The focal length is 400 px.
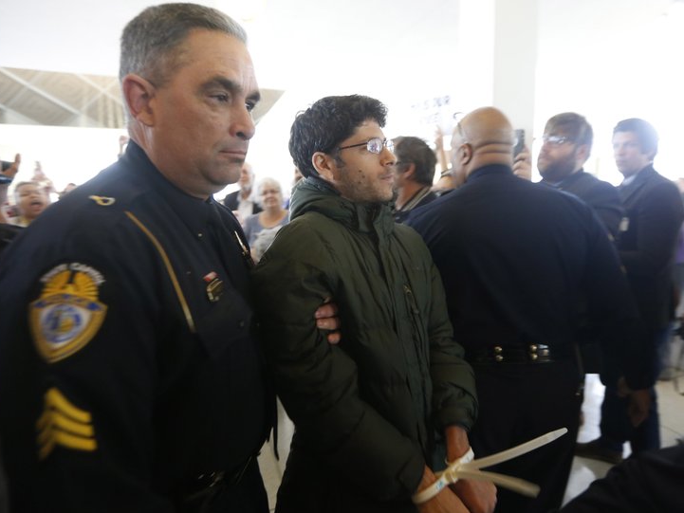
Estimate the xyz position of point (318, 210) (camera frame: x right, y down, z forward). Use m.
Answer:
(-0.07, -0.14, 1.24)

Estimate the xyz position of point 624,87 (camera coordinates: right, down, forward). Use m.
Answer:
(5.58, -3.33, 8.13)

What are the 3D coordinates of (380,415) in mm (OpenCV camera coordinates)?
(108, 444, 1122)

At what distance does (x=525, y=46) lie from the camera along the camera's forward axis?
3.15 meters

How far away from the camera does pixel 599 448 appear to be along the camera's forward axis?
2.64 metres

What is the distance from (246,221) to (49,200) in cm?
166

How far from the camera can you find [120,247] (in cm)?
69

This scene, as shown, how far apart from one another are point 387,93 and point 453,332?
7105mm

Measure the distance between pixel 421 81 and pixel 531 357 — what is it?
6854 millimetres

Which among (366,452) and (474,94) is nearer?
(366,452)

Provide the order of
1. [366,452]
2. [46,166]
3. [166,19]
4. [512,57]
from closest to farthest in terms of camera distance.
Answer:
[166,19]
[366,452]
[512,57]
[46,166]

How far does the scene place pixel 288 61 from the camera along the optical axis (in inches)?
258

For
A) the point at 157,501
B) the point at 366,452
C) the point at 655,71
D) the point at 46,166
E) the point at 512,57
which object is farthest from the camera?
the point at 46,166

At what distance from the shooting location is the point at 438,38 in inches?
219

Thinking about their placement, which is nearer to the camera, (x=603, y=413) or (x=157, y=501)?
(x=157, y=501)

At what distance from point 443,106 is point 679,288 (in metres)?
2.67

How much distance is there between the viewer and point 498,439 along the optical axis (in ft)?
4.98

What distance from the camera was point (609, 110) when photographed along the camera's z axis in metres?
9.39

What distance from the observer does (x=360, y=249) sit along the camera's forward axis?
1.21 m

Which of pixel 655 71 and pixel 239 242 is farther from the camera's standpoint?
pixel 655 71

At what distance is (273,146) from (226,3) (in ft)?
18.9

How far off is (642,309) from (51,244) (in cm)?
308

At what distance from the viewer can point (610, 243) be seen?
1.61 meters
